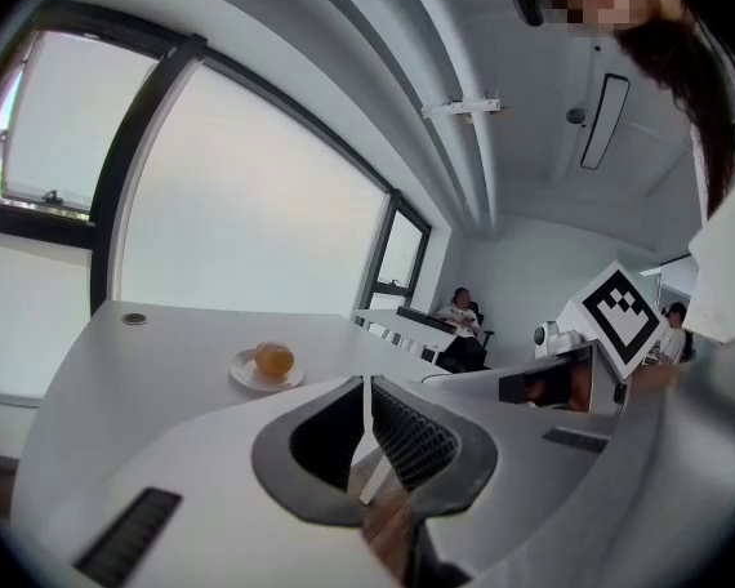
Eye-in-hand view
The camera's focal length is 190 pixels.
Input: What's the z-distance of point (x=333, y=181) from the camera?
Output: about 1.12 m
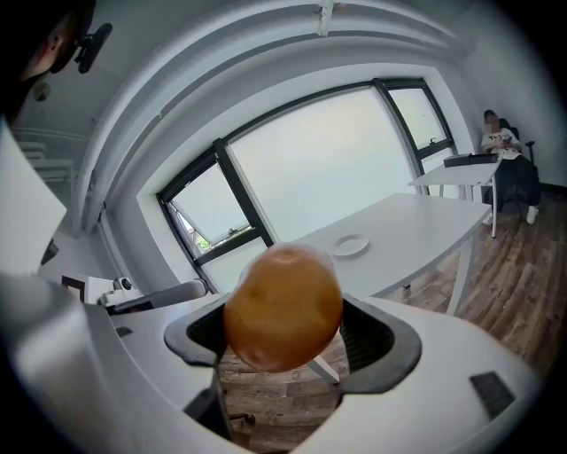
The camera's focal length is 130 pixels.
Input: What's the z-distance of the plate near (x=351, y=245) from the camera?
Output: about 0.47 m
